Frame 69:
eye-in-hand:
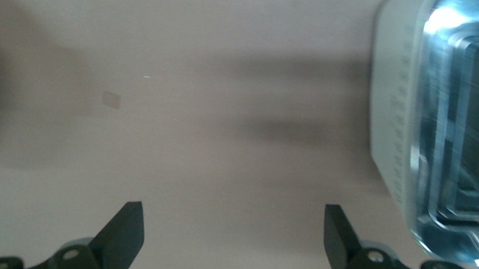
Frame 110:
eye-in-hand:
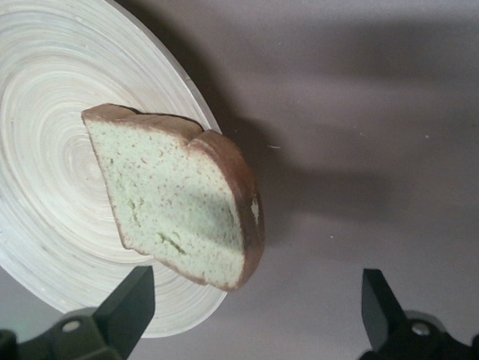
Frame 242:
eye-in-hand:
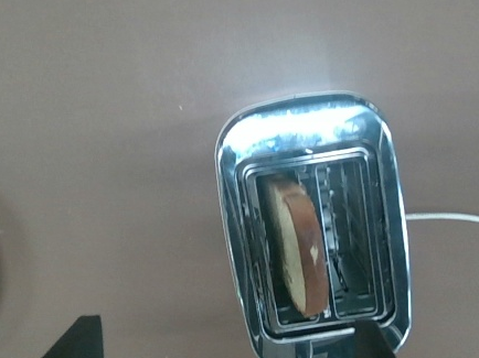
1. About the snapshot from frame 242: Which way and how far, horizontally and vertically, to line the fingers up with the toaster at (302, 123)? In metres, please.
Right: 0.047 m, up: 0.079 m
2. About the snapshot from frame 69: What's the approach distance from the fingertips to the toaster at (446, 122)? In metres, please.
0.078 m
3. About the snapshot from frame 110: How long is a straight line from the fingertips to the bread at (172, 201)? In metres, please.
0.090 m
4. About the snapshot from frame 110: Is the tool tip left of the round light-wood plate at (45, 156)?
Nope
